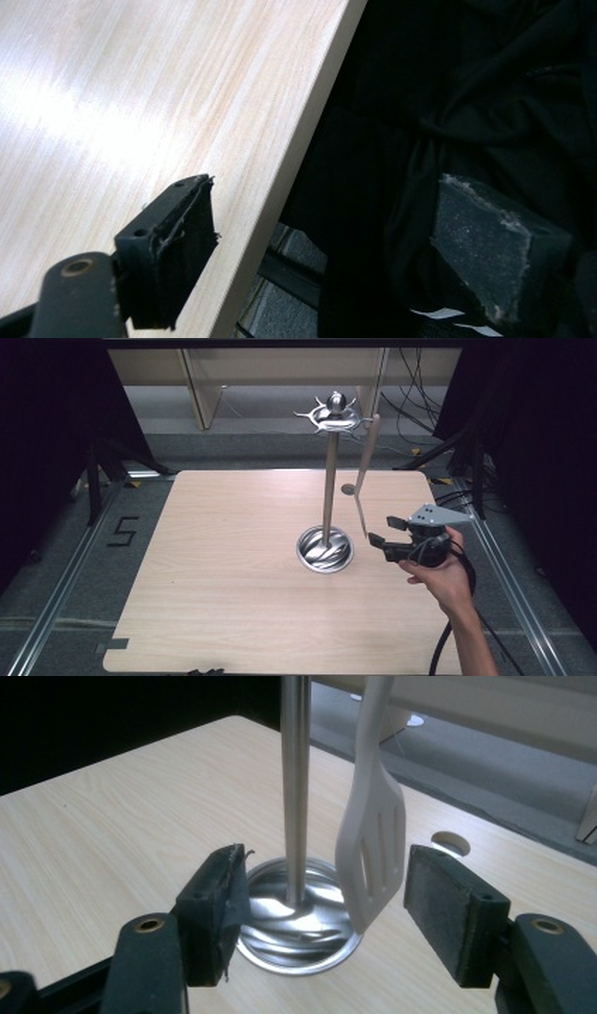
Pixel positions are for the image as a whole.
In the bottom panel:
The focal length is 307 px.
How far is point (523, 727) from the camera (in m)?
1.425
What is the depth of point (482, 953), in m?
0.070
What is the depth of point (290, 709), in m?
0.180
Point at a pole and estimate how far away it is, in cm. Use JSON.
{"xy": [296, 782], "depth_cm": 21.6}
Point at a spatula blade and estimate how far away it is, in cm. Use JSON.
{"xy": [373, 831], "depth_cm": 18.2}
